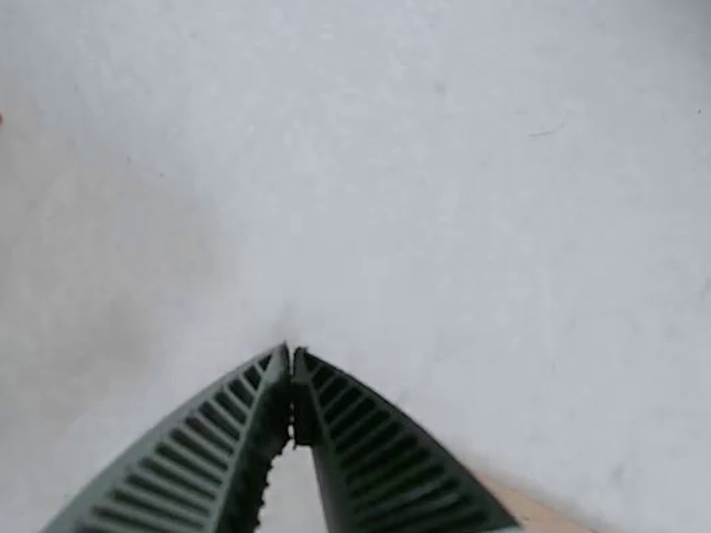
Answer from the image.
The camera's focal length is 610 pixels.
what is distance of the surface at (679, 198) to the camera about 22.5 cm
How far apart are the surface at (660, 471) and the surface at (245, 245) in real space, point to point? about 15.5 cm
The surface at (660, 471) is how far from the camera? about 20.6 cm
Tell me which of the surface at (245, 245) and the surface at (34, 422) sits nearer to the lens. the surface at (34, 422)
